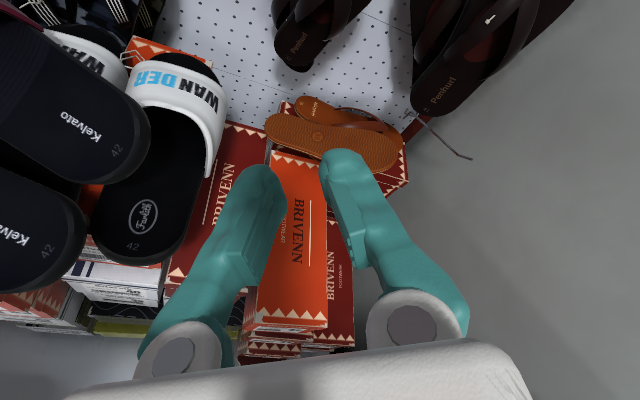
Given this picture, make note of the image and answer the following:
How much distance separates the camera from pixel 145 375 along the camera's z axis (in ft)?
0.220

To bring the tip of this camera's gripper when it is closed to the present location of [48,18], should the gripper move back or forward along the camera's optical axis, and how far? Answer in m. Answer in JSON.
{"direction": "forward", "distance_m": 0.274}

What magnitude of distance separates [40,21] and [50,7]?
6.0 centimetres

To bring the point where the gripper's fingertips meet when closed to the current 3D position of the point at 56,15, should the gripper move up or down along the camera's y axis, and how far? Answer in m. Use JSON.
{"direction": "up", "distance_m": 0.222}

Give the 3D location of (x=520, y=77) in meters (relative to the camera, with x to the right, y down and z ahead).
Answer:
(0.328, -0.200, 0.527)

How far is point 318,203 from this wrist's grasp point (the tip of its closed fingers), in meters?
0.424

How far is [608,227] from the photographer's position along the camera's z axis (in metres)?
0.366

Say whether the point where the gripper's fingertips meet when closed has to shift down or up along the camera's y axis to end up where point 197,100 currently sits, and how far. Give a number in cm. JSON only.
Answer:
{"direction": "up", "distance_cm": 9.8}

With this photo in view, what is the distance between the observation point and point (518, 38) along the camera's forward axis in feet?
1.175

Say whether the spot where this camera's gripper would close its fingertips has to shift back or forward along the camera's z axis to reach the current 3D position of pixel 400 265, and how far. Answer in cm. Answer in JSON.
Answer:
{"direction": "back", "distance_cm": 4.7}

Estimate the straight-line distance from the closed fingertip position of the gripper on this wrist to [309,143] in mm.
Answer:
448

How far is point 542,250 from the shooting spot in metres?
0.430

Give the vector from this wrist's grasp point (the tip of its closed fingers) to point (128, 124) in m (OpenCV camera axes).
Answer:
(-0.146, -0.053, 0.134)

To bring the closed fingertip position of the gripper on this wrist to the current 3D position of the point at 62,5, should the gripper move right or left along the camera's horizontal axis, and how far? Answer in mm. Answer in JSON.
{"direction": "left", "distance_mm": 319}

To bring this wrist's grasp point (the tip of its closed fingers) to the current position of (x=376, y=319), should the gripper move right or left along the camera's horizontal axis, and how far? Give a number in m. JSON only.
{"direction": "right", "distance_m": 0.018}

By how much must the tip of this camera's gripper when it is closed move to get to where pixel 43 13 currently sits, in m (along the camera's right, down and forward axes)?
(-0.328, -0.219, 0.267)

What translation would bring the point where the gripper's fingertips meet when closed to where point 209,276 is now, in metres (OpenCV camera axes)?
(-0.023, 0.028, -0.036)

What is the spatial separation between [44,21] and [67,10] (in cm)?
3.2

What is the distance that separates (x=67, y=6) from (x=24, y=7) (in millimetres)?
57

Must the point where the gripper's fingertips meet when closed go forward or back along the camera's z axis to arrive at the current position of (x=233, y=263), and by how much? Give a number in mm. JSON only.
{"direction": "back", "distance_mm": 30}
